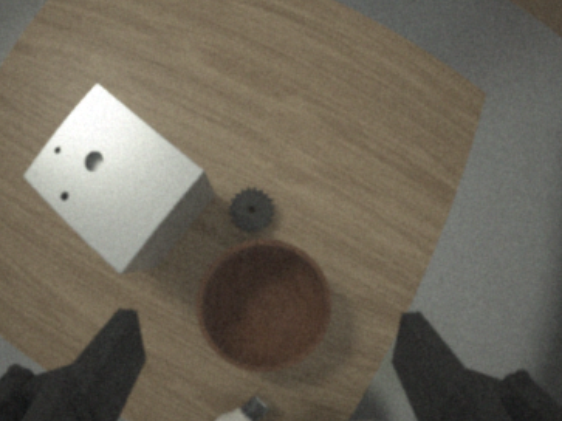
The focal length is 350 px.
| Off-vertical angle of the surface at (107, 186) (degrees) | 90 degrees |
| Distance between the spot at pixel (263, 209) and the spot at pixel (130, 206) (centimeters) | 10 centimeters |
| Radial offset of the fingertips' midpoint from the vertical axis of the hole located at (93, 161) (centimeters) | 12 centimeters |
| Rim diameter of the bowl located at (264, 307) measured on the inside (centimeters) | 8 centimeters |
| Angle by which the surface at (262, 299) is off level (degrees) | 0 degrees |
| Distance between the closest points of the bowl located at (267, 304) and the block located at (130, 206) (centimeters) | 3 centimeters |
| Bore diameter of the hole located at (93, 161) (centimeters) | 1 centimeter |
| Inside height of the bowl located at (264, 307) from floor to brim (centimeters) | 4 centimeters |
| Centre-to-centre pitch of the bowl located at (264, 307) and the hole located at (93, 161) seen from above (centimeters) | 12 centimeters |
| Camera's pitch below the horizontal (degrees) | 81 degrees |
